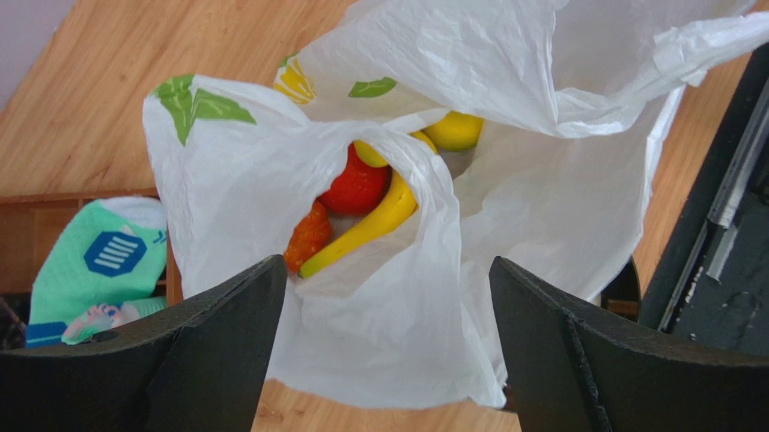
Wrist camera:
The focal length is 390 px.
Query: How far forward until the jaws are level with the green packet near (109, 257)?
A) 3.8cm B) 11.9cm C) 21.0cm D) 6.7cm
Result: B)
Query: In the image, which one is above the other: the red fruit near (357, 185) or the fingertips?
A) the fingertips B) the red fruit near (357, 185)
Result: B)
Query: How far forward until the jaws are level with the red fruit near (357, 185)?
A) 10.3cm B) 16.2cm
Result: B)
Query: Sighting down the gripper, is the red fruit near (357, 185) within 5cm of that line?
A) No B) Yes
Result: A)
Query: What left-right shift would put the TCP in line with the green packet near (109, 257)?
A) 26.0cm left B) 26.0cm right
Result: A)
